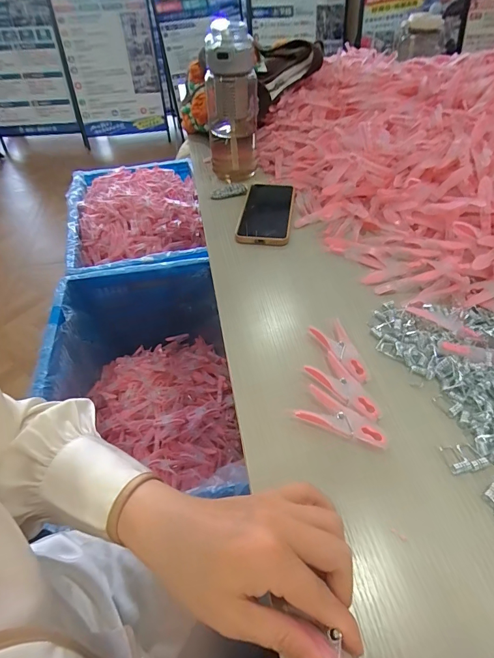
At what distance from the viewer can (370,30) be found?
84.34 inches

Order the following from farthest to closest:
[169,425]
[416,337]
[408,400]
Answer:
[169,425], [416,337], [408,400]

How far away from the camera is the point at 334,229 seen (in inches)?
20.42

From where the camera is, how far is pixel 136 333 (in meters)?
1.130

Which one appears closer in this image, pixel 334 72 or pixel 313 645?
pixel 313 645

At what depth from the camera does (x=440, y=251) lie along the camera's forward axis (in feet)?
1.502

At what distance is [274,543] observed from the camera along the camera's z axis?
210 mm

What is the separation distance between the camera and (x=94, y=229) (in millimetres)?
1141

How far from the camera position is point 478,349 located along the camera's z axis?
0.359 meters

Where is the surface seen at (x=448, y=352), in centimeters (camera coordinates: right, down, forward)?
(20.1, 2.3, 36.6)

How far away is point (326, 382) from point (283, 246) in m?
0.233

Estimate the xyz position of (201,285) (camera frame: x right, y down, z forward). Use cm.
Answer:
(-13.4, -12.6, 106.6)

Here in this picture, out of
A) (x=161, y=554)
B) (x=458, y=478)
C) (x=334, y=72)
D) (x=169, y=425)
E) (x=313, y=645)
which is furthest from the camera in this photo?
(x=169, y=425)

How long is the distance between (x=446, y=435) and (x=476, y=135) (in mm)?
470

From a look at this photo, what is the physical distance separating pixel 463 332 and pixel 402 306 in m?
0.066

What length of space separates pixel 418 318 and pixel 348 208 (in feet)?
0.720

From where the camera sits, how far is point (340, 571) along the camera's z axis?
0.225 m

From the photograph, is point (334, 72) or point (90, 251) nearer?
point (334, 72)

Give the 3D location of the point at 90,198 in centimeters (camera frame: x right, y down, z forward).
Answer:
(-53.9, -45.1, 126.5)

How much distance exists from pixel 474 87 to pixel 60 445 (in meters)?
0.781

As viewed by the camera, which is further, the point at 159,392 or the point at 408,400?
the point at 159,392

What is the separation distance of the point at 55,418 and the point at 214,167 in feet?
1.684

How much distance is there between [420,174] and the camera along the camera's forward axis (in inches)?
21.40
